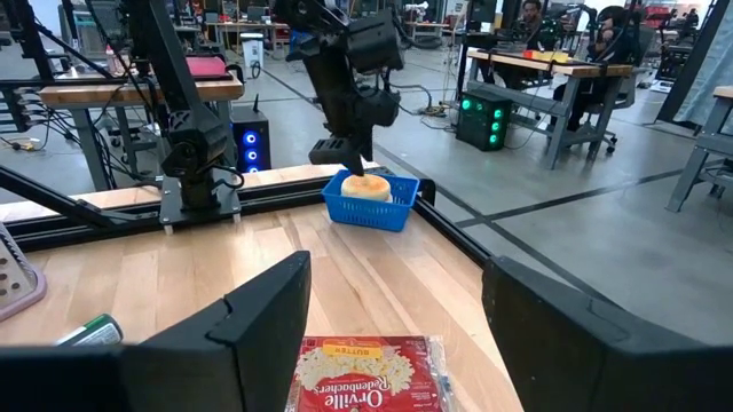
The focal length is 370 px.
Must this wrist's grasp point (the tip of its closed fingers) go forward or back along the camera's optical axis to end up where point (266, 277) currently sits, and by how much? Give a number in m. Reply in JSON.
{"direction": "back", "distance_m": 0.024}

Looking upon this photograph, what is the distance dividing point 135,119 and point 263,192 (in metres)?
3.00

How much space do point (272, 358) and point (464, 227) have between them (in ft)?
7.56

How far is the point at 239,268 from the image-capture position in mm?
530

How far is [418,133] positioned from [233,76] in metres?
2.39

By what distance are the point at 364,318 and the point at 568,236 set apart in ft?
7.15

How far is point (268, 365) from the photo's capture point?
71mm

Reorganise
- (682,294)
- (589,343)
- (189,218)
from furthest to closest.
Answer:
(682,294)
(189,218)
(589,343)

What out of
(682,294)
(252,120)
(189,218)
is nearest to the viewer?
(189,218)

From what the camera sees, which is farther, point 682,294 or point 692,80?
point 692,80

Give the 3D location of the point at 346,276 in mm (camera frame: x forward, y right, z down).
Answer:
(522, -26, 102)

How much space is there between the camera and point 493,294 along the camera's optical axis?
0.10m

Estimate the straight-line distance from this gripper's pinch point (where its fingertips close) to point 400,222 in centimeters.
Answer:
51.3

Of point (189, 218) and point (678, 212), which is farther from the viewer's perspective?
point (678, 212)

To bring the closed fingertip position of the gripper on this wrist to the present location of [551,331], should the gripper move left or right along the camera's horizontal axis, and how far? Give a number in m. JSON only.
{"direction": "right", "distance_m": 0.026}

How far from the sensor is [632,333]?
6.0cm

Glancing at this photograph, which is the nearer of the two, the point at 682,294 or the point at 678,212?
the point at 682,294

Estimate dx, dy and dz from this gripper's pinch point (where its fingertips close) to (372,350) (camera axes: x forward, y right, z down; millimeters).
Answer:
(288, -2, 139)

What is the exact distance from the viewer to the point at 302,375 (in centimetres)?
35.9

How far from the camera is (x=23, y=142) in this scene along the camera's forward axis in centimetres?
294.3

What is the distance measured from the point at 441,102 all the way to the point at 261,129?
2.83m

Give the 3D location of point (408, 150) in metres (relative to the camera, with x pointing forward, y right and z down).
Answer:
(3.469, 0.406, -0.500)

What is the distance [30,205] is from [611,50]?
144.68 inches

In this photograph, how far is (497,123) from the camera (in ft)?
11.24

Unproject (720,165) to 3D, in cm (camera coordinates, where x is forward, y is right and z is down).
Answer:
(261.1, 252.9, -27.3)

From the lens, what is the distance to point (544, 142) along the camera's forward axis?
3.80 meters

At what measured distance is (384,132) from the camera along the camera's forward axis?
12.939ft
